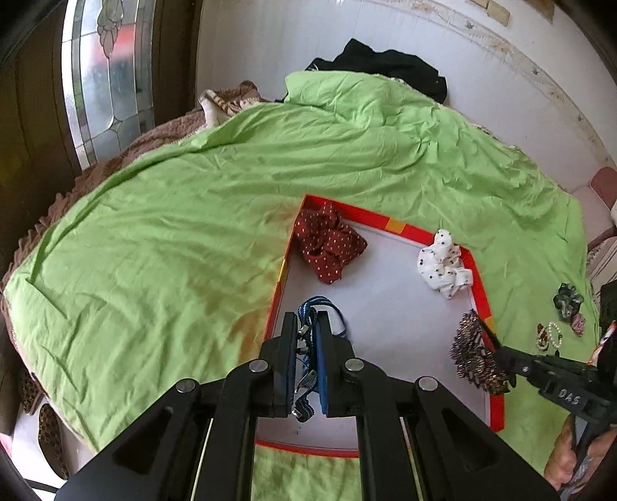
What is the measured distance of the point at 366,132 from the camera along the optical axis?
444 millimetres

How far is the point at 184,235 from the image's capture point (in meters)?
0.226

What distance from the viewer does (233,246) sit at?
0.781ft

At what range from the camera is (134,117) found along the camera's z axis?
1.873ft

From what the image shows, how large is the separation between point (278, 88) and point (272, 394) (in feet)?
3.343

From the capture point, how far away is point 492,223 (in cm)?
43.2

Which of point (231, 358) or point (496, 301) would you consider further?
point (496, 301)

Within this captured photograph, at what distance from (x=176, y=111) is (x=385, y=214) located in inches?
37.37

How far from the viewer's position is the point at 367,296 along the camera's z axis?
236 millimetres

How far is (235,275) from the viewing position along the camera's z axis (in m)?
0.218

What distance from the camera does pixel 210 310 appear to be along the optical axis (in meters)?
0.183

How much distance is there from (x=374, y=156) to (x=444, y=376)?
40.5 cm

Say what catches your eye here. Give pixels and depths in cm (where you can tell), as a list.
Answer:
- blue striped strap (309, 308)
- red dotted scrunchie (327, 240): 23.6 cm
- dark green scrunchie (567, 301)
- clip (473, 353): 16.7 cm
- red-rimmed white tray (385, 221): 29.6 cm
- white patterned scrunchie (444, 263): 25.4 cm

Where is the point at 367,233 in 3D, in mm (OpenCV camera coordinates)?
(79, -31, 299)

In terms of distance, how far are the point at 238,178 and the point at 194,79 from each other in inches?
34.08

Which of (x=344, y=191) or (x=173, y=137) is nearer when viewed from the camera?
(x=344, y=191)

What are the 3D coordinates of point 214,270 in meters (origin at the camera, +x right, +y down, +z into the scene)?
(-0.087, 0.012, 0.213)

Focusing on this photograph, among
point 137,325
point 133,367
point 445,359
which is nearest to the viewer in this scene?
point 133,367
